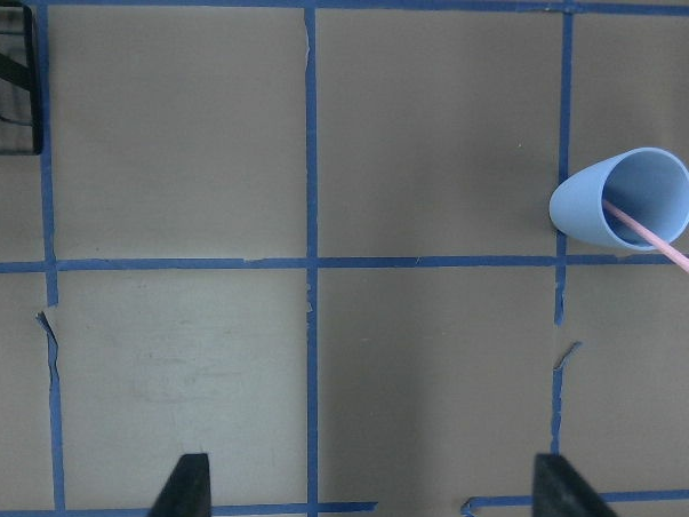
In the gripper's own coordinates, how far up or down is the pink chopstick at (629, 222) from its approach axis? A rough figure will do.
7cm up.

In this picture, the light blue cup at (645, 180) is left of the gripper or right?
Right.

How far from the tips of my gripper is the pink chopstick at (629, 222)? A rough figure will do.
Approximately 39cm.

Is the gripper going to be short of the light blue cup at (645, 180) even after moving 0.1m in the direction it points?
Yes.

